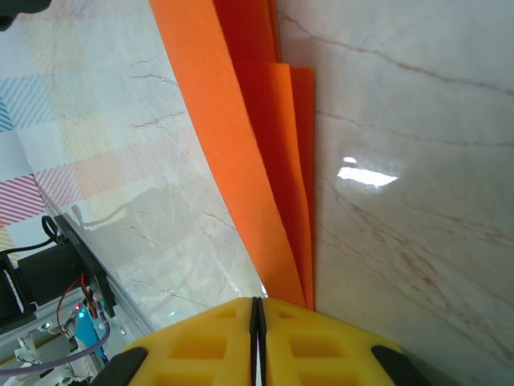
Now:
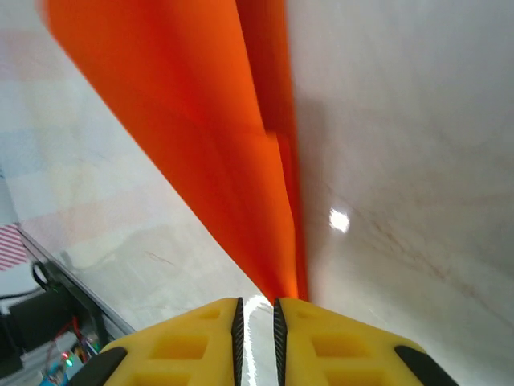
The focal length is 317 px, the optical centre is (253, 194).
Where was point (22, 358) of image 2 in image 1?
[34, 312]
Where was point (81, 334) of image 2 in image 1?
[88, 292]
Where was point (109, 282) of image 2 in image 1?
[107, 245]
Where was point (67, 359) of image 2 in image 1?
[79, 312]
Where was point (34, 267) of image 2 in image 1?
[44, 220]
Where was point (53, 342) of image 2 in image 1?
[63, 295]
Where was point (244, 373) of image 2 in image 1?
hidden
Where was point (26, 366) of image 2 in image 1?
[38, 315]
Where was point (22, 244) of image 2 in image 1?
[39, 196]
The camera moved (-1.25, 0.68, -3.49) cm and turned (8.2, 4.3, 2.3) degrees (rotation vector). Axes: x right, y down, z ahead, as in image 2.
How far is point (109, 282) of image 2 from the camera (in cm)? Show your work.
Same point in image 1: (107, 245)
Lens distortion: small
With the camera's turn undone = (107, 245) rotated by (-8.2, -4.3, -2.3) degrees = (74, 303)
Parallax in x = 74 - 109 = -35 px
Pixels from centre = 74 - 253 = -179 px
Depth = (focal length * move right - pixels from centre * move ahead) / parallax = (317 * (-1.25) - (-179) * (-3.49)) / (-35) = (-396.25 - 624.71) / (-35) = -1020.96 / (-35) = 29.2 cm
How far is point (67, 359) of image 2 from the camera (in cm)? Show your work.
Same point in image 1: (79, 312)
Lens distortion: small
With the camera's turn undone = (79, 312) rotated by (-8.2, -4.3, -2.3) degrees = (39, 383)
Parallax in x = 39 - 67 = -28 px
Pixels from centre = 39 - 253 = -214 px
Depth = (focal length * move right - pixels from centre * move ahead) / parallax = (317 * (-1.25) - (-214) * (-3.49)) / (-28) = (-396.25 - 746.86) / (-28) = -1143.11 / (-28) = 40.8 cm
